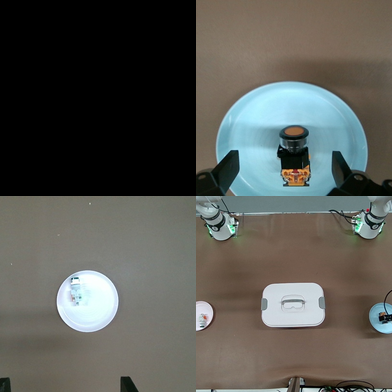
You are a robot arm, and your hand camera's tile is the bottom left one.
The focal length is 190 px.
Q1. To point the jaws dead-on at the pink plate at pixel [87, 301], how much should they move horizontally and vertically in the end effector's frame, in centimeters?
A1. 4.5 centimeters right; 4.4 centimeters up

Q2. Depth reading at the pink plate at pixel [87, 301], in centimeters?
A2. Approx. 57.7 centimeters

